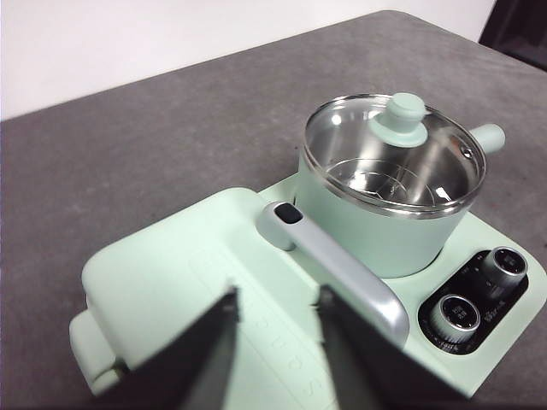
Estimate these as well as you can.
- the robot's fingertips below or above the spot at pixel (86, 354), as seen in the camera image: Above.
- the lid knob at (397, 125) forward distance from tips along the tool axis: 210 mm.
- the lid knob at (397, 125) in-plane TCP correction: Right: 94 mm, up: 21 mm.
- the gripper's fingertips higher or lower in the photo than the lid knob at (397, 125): Lower.
